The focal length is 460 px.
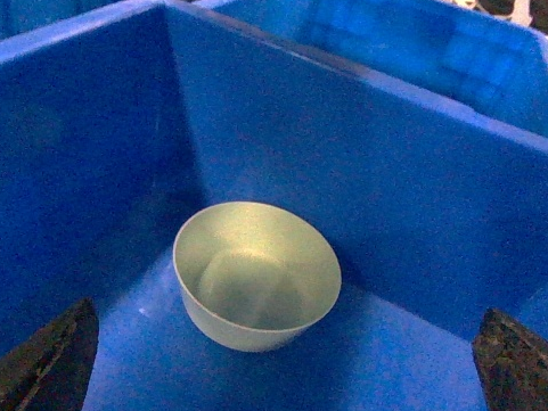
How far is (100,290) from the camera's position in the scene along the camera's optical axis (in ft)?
1.062

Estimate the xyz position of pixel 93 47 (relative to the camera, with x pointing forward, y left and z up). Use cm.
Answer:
(26.8, 10.7, 9.4)

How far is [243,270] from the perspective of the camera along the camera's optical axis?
1.212 feet

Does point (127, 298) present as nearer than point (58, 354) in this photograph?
No

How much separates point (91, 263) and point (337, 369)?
19.6 cm

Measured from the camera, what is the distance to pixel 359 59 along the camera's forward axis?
0.691 meters

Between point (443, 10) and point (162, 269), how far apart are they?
0.522 metres

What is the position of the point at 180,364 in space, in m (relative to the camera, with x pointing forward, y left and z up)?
(0.297, 0.061, -0.105)

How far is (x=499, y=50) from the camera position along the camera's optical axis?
0.628 m

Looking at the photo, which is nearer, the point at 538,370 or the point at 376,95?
the point at 538,370

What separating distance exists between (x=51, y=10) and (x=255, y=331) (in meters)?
0.554

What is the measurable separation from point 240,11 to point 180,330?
0.999 feet

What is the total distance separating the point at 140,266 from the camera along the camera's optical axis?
34.6 cm

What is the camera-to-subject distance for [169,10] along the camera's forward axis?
320mm

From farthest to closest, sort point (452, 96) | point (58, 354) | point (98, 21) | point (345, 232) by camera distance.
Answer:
point (452, 96) > point (345, 232) > point (98, 21) > point (58, 354)

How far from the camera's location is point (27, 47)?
225mm

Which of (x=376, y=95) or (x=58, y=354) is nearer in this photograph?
(x=58, y=354)

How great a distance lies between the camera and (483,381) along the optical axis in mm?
99

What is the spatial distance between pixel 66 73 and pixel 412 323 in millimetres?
307

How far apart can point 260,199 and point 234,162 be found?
3.8 centimetres

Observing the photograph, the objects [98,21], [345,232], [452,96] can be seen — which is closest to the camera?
[98,21]

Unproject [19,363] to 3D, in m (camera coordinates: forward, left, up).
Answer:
(0.075, 0.043, -0.027)

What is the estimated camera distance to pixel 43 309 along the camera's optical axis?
303 millimetres
